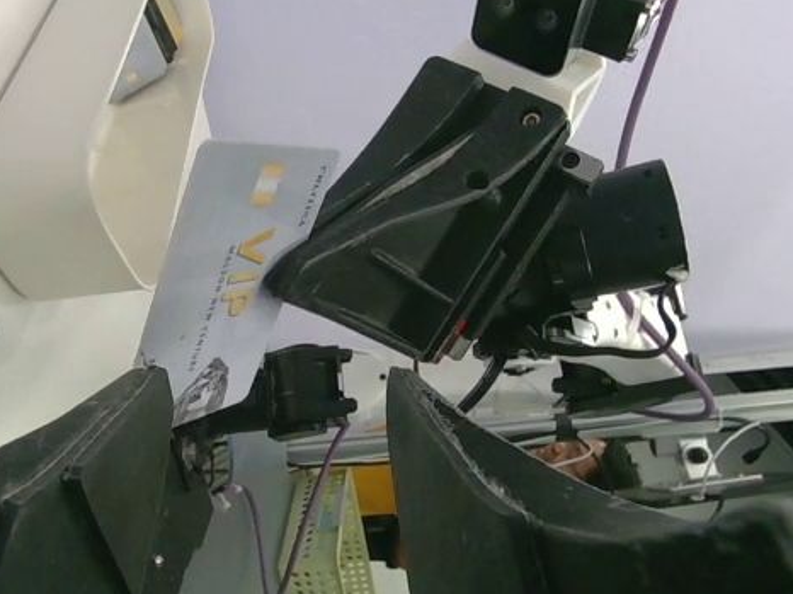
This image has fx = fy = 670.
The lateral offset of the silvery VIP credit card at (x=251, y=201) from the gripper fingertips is 0.8 cm to the left.
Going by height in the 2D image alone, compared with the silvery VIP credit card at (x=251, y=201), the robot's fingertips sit lower.
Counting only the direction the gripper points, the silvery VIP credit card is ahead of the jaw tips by 4.2 cm.
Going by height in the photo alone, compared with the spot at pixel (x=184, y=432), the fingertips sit higher.
